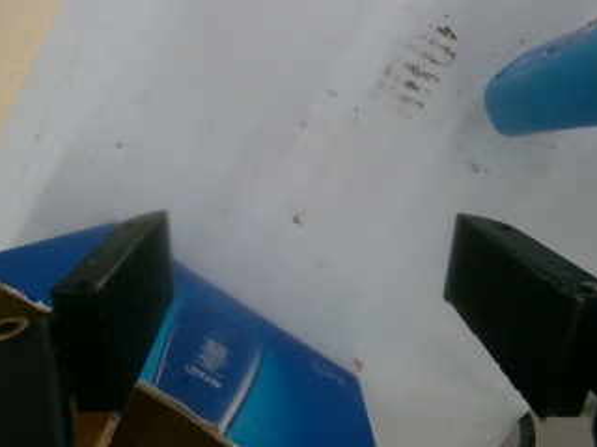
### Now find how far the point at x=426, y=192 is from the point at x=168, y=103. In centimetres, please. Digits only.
21.6

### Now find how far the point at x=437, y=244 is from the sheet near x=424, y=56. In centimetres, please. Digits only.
14.6

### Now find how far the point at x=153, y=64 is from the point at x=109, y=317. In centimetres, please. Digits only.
28.9

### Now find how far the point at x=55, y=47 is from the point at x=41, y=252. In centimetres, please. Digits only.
18.5

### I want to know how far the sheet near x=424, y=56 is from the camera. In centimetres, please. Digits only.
31.1

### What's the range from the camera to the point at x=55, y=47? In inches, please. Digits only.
12.1

